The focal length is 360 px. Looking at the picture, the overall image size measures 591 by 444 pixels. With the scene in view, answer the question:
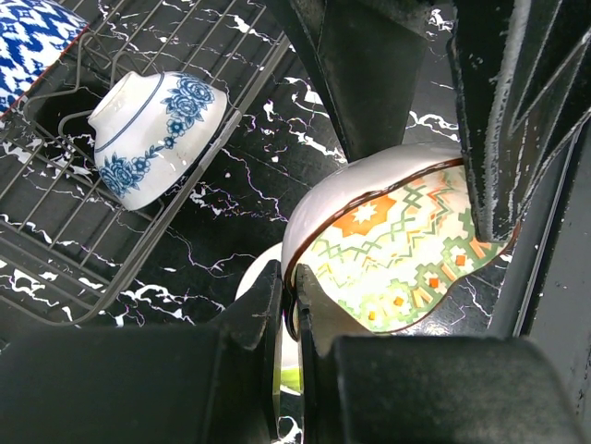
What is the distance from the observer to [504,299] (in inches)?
13.83

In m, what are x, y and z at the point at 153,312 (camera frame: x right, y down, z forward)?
(-0.124, 0.075, 0.312)

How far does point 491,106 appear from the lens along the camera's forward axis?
8.0 centimetres

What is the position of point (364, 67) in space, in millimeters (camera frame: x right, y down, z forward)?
(26, -62, 141)

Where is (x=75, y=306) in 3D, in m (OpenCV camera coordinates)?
(-0.190, 0.070, 0.306)

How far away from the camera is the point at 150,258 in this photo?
32.1 cm

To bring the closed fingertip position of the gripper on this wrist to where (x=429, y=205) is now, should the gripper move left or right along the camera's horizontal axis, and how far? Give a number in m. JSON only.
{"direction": "right", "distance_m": 0.060}

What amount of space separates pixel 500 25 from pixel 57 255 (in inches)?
13.95

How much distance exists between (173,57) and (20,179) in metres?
0.185

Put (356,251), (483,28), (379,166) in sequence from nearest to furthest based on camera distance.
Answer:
1. (483,28)
2. (379,166)
3. (356,251)

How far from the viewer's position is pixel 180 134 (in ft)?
0.768

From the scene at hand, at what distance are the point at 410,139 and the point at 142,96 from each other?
262 mm

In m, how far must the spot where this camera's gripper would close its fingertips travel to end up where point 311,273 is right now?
0.021

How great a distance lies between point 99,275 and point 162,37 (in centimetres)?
24.7

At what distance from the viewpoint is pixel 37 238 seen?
12.36 inches

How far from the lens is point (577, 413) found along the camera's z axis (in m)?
0.030

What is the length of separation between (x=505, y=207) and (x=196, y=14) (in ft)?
1.286

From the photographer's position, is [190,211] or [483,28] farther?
[190,211]

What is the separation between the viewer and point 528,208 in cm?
37.7

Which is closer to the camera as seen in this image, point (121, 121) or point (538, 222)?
point (121, 121)

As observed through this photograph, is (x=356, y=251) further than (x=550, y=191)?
No

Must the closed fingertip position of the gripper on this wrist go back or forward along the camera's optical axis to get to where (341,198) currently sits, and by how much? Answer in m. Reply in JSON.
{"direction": "back", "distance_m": 0.043}

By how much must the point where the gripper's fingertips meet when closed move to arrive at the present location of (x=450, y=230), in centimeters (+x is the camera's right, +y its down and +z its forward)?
(6.9, -1.7, 0.7)

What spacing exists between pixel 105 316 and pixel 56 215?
102 millimetres

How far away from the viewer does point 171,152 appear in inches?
9.19

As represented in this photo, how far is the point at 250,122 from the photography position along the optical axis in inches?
14.18

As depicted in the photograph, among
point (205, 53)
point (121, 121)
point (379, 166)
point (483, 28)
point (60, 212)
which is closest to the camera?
point (483, 28)
